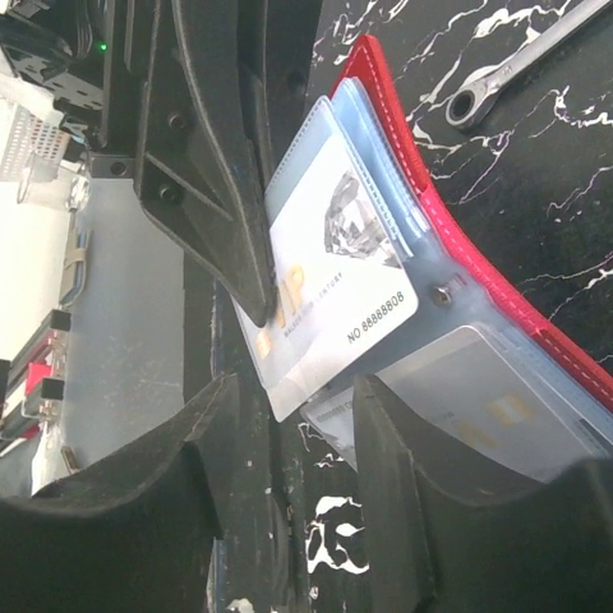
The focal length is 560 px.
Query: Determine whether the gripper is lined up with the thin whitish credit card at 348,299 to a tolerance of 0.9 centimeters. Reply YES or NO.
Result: NO.
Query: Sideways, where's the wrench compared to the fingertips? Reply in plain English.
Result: The left/right displacement of the wrench relative to the tool tip is 9.0 centimeters right.
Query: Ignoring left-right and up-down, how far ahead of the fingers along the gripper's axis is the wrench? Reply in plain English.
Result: The gripper's remaining advance to be level with the wrench is 18.1 centimeters.
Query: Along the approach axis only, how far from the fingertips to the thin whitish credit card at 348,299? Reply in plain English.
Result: For the fingertips to be even with the thin whitish credit card at 348,299, the arm must advance 1.7 centimeters.
